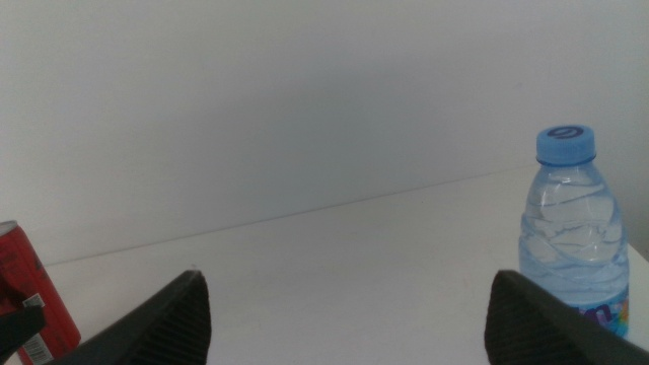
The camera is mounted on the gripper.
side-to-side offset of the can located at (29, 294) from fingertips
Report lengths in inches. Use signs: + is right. -10.6
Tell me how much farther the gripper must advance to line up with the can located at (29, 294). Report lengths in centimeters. 24.7
